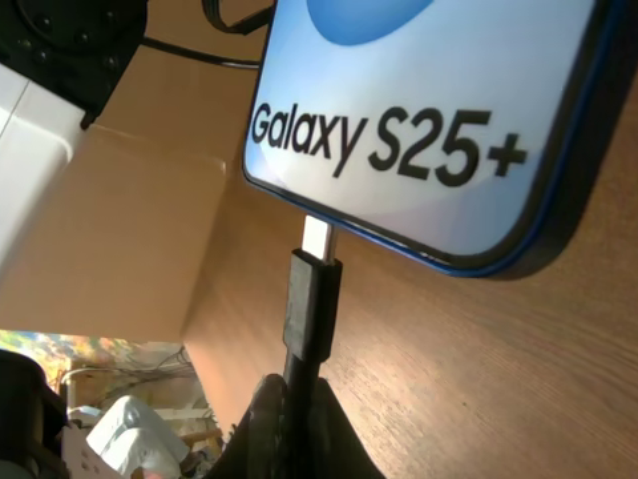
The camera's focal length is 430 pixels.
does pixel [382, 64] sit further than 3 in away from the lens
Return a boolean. false
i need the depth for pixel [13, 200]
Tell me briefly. The camera is 7.4 in from pixel [13, 200].
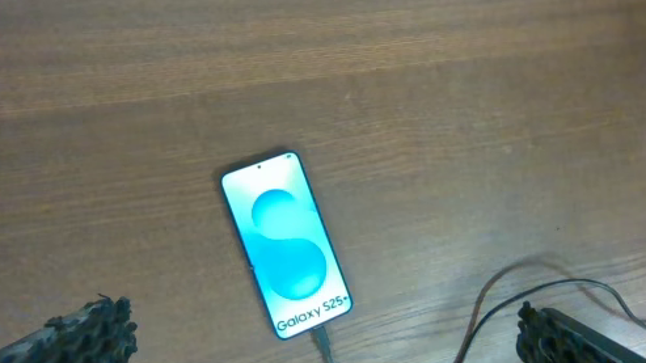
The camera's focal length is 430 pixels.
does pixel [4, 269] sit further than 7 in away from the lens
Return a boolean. true
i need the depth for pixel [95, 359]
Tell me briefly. The camera is 3.3 in from pixel [95, 359].
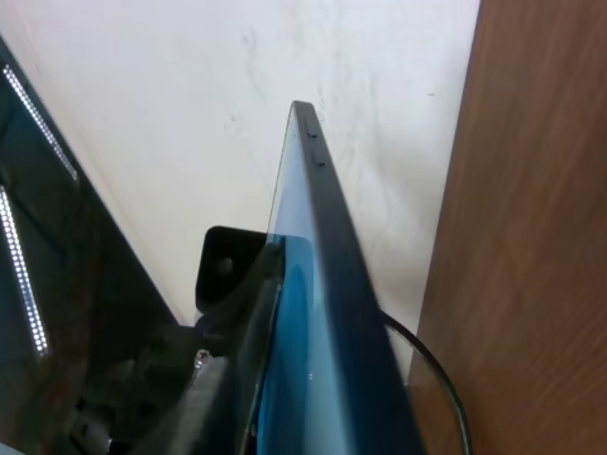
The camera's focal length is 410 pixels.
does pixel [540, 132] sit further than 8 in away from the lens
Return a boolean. true
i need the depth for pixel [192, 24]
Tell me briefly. The camera is 12.3 in from pixel [192, 24].
